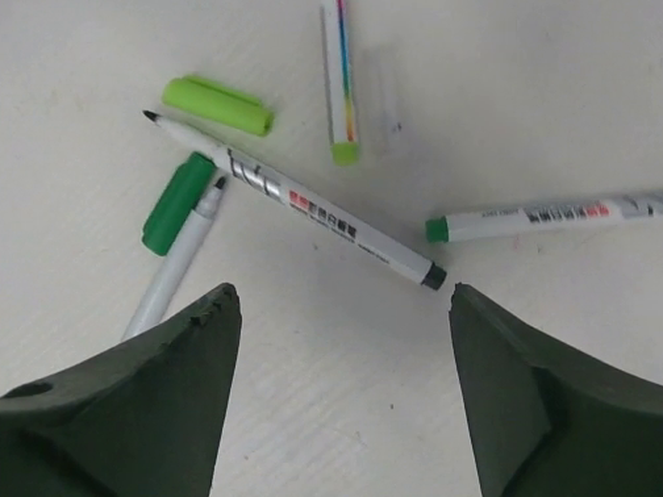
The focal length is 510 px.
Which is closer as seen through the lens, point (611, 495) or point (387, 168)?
point (611, 495)

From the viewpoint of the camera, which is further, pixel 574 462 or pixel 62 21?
pixel 62 21

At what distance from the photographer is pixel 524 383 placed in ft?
0.288

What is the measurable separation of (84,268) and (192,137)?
72mm

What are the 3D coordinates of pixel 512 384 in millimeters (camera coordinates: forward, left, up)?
(94, -34, -25)

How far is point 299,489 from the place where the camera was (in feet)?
0.704

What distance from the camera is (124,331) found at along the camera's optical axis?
0.711 feet

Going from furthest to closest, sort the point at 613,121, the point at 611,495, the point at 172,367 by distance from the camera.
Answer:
the point at 613,121
the point at 172,367
the point at 611,495

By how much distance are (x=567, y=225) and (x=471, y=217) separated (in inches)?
1.42

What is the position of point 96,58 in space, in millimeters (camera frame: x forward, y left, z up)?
(209, 96, 78)

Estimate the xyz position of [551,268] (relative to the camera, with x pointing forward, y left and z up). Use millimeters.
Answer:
(198, -86, -8)

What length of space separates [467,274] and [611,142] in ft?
0.246

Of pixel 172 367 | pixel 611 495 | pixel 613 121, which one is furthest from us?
pixel 613 121

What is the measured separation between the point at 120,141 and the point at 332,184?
0.292 feet

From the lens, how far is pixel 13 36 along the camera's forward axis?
21.2 centimetres

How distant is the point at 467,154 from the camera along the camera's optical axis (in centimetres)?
19.7

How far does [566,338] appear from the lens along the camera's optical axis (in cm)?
19.9

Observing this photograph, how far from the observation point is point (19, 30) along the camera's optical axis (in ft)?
0.694

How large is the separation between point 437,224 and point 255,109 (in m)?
0.083

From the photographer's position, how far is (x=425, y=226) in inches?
7.84

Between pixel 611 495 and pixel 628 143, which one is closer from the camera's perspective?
pixel 611 495

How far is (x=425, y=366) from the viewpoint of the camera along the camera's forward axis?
20.5 centimetres

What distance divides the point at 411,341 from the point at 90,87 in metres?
0.167
